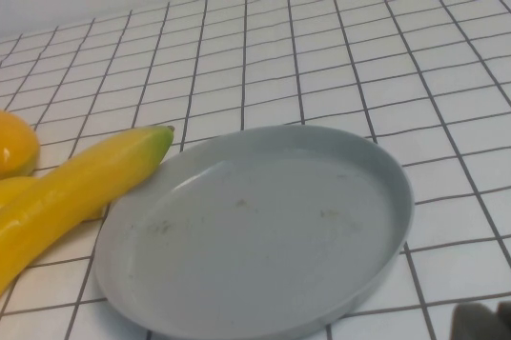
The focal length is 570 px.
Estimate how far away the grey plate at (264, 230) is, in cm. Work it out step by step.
Real size ~ 17.8 cm
Edge pixels: (96, 275), (412, 202)
Apparent size = sqrt((412 - 96)**2 + (275 - 202)**2) = 324 px
Depth = focal length * real size / apparent size = 570 * 17.8 / 324 = 31.3 cm
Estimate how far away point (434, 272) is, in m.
0.295
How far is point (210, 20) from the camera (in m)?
0.628
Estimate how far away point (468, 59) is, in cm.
45.4
